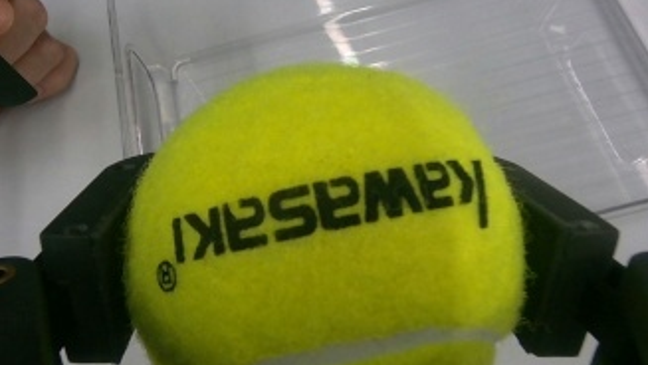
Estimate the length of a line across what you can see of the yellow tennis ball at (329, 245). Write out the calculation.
Real span ~ 6.3 cm
Edge pixels: (127, 245), (522, 245)
Apparent span = 522 - 127 = 395 px
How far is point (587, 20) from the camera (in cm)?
23.3
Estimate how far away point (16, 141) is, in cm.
25.9
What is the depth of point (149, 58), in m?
0.262
